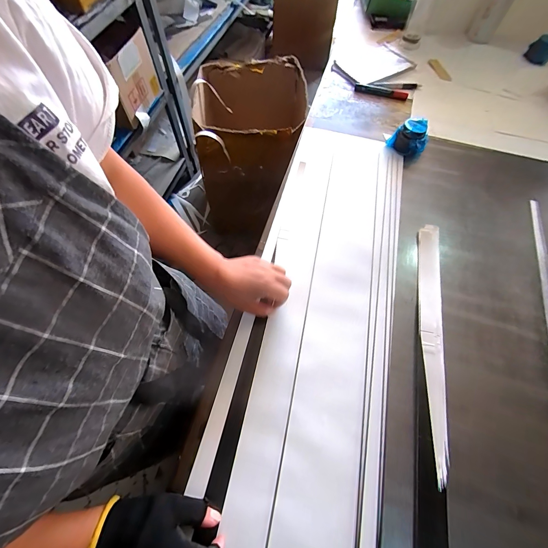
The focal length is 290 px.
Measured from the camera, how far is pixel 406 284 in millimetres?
493

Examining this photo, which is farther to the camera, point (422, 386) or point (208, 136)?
point (208, 136)

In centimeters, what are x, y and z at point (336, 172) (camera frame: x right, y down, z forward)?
(13.6, -22.4, 62.6)

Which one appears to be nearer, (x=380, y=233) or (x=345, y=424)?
(x=345, y=424)

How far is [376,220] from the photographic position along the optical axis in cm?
55.0

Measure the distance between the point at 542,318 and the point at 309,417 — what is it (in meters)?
0.425

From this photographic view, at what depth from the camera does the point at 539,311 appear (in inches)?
19.01

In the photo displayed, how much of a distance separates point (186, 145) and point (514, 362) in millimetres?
1678

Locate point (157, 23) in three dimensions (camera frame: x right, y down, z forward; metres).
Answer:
(-0.482, -1.038, 1.182)

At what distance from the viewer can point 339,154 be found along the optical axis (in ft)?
2.131

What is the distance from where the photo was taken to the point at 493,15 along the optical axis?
2.643 feet

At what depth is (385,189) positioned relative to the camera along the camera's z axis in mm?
583

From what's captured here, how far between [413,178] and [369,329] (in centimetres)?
37.2

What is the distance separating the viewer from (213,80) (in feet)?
4.197

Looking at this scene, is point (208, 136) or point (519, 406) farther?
point (208, 136)

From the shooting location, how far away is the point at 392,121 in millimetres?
694

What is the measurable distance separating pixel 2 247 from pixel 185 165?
1.593 m

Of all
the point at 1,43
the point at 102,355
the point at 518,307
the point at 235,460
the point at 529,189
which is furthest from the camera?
the point at 529,189

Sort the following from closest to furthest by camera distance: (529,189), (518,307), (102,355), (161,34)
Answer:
1. (102,355)
2. (518,307)
3. (529,189)
4. (161,34)

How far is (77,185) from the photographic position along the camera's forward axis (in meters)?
0.183

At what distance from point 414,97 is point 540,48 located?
378 mm

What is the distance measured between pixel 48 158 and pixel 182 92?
1.463 meters

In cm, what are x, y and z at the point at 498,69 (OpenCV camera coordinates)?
(60.8, -55.4, 77.4)
